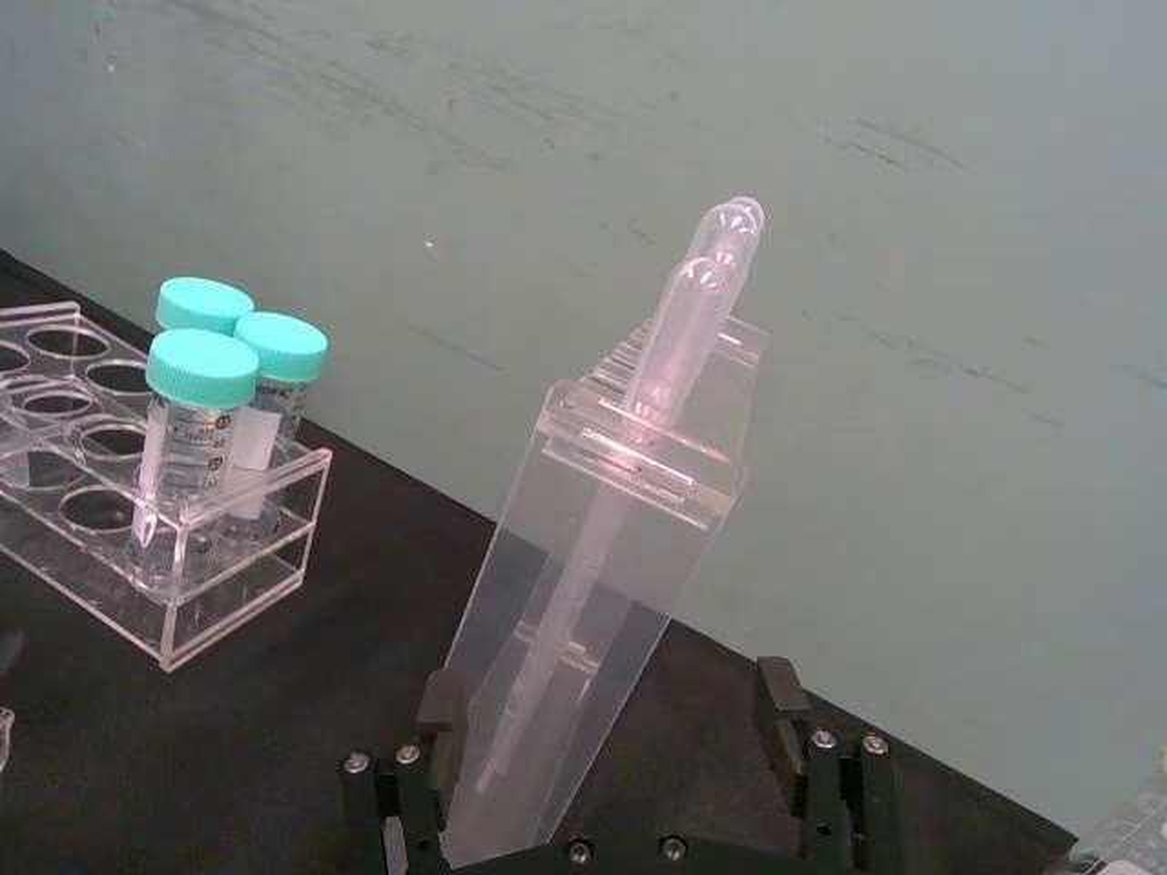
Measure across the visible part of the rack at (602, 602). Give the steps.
Real span: about 4.4 cm
Edges: (489, 552), (668, 618)
Span in pixels = sqrt((668 - 489)^2 + (618 - 552)^2) = 191 px
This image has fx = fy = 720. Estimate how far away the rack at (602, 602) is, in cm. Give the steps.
Depth = focal length * real span / span in pixels = 720 * 4.4 / 191 = 16.6 cm
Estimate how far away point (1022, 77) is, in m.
0.494
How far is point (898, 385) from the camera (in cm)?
58.3
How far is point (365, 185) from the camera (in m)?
0.693
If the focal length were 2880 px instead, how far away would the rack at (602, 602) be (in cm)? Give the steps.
Depth = focal length * real span / span in pixels = 2880 * 4.4 / 191 = 66.3 cm
